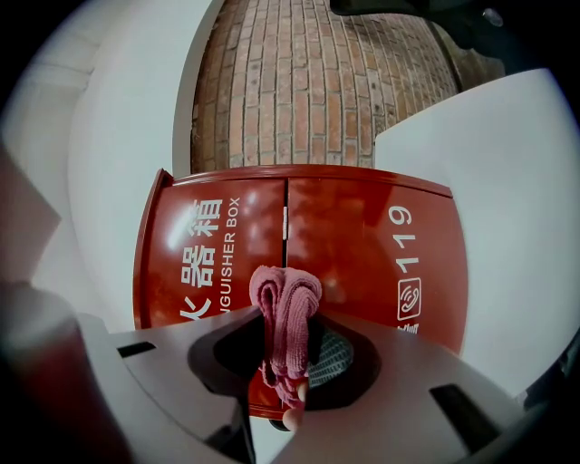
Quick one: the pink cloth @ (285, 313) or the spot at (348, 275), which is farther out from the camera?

The spot at (348, 275).

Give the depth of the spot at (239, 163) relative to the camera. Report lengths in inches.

18 in.

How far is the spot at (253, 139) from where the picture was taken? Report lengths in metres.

0.42 m.

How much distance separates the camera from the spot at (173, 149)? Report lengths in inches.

12 in.

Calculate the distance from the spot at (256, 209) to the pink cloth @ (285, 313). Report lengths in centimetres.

11 cm.

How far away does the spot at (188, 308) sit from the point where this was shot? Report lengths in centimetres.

13 cm.

